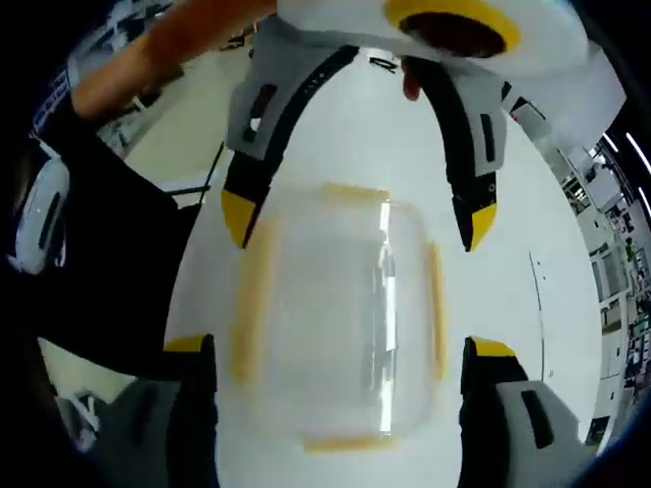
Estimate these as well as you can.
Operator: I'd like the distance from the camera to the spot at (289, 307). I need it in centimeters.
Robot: Roughly 20.6cm.
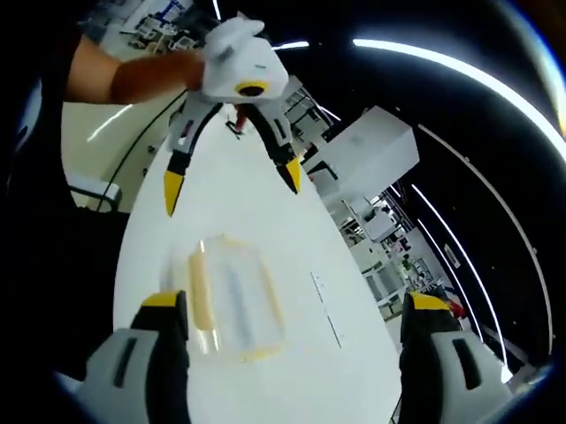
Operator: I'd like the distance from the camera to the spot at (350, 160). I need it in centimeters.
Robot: Roughly 305.9cm.
